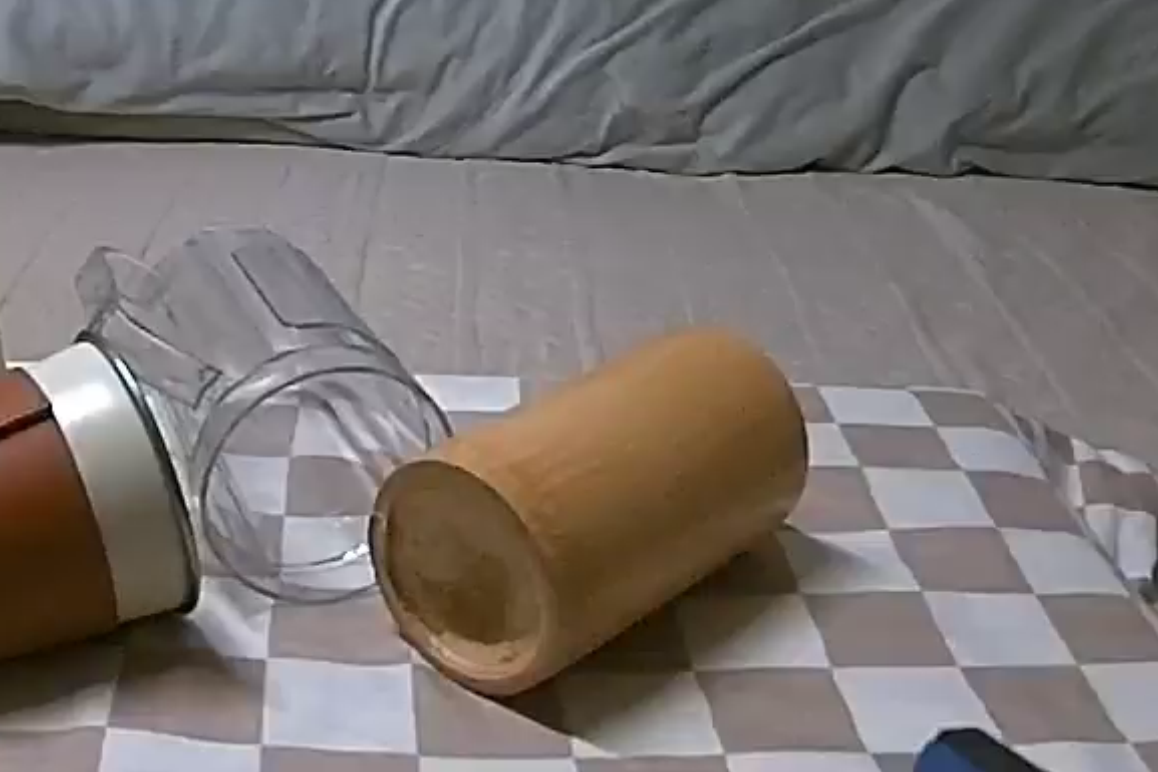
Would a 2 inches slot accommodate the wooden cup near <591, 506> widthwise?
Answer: nope
